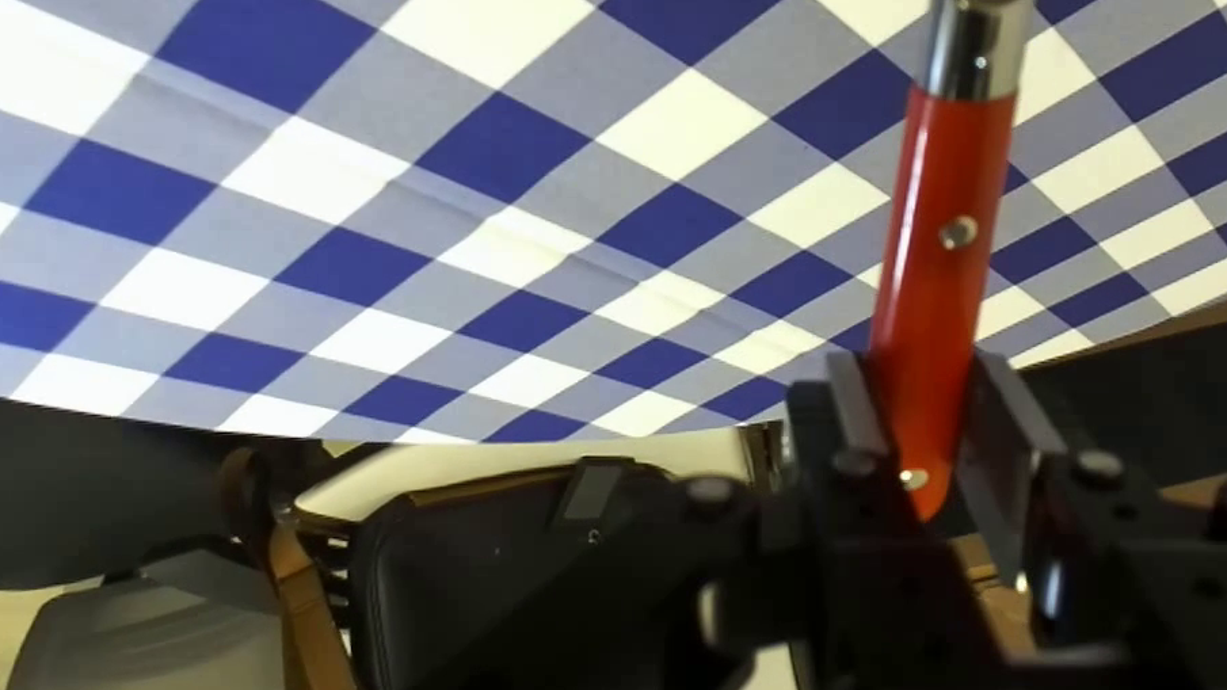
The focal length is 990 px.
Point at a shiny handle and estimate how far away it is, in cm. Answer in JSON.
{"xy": [955, 128], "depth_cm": 13.1}
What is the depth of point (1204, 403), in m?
1.009
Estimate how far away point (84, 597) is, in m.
1.393
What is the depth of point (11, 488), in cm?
110.8
